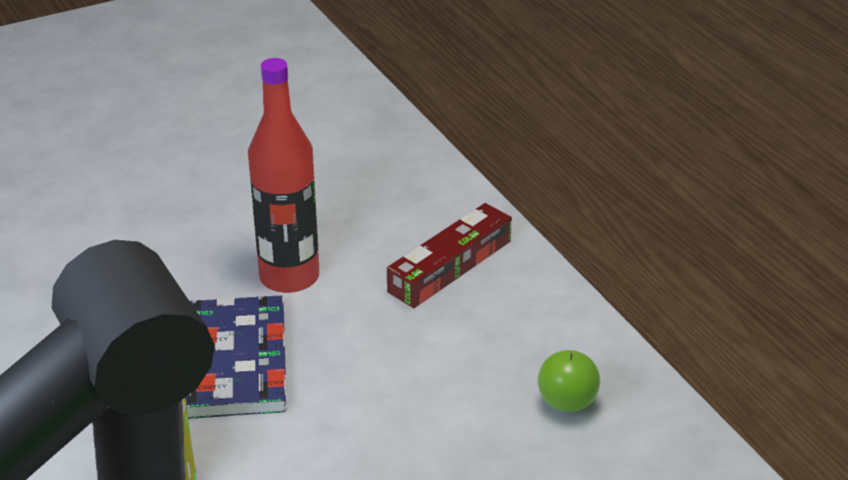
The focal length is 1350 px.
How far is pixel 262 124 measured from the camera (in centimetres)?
154.2

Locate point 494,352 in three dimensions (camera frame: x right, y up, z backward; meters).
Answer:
(0.082, -0.131, -1.577)

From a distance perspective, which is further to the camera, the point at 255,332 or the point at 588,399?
the point at 255,332

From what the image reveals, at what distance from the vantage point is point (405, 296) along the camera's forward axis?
1637 millimetres

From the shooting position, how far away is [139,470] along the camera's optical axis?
3.315 ft

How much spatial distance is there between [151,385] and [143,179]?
94.1cm

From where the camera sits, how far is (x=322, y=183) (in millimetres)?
1844

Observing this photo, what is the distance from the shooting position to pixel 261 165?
1.55m

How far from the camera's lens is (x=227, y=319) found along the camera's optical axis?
1593mm

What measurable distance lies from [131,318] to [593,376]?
2.240 feet

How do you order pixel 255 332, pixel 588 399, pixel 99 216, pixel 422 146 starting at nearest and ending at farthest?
1. pixel 588 399
2. pixel 255 332
3. pixel 99 216
4. pixel 422 146

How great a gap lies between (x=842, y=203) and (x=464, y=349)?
74.87 inches

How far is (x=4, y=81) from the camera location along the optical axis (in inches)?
80.76

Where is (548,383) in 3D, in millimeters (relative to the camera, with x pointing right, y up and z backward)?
(136, -156, -1470)

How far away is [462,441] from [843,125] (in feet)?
7.64

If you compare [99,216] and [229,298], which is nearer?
[229,298]

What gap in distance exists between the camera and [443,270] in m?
1.65

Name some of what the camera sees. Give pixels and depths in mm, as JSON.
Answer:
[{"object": "box", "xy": [448, 255], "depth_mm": 1653}]
